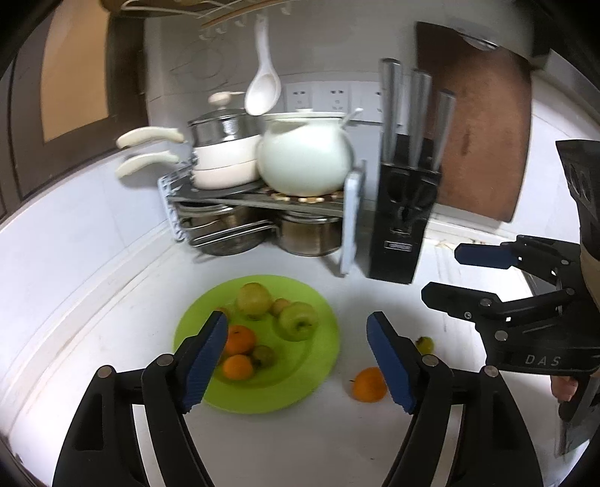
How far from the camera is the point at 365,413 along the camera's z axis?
20.2 centimetres

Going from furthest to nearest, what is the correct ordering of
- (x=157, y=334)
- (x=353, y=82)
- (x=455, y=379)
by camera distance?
1. (x=353, y=82)
2. (x=157, y=334)
3. (x=455, y=379)

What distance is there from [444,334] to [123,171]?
0.605 m

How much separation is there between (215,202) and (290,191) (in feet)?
0.469

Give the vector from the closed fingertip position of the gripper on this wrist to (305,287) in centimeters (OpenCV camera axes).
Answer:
(1.1, 1.6, 21.6)

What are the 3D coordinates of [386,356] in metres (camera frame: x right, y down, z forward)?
(0.038, 0.044, 0.087)

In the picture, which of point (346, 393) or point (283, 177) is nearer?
point (346, 393)

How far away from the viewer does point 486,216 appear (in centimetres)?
37.4

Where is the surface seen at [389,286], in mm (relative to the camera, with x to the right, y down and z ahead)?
(154, 55, 366)

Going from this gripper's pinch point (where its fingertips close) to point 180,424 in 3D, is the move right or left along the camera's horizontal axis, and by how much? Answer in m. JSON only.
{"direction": "left", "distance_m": 0.033}

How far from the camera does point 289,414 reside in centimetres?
20.8

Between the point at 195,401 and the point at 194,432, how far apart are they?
0.658ft

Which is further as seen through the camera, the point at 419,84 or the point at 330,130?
the point at 330,130

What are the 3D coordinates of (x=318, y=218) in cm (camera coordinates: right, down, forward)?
(3.5, -5.9, 38.8)

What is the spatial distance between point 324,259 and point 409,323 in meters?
0.199

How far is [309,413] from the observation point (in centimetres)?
20.8

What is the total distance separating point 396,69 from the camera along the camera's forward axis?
0.165m

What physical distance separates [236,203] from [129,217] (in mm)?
250

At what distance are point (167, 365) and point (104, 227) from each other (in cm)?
43.1

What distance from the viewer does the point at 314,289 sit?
0.374m

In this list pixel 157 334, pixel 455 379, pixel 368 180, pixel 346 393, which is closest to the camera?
pixel 455 379

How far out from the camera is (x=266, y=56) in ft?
0.999

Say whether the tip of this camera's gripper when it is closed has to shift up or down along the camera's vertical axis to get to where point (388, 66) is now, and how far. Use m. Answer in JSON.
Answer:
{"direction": "up", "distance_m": 0.228}

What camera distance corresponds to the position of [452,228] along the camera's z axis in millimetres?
447

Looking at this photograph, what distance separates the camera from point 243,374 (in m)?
0.228

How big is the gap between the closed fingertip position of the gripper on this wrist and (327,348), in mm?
158

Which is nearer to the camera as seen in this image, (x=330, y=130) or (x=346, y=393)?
(x=346, y=393)
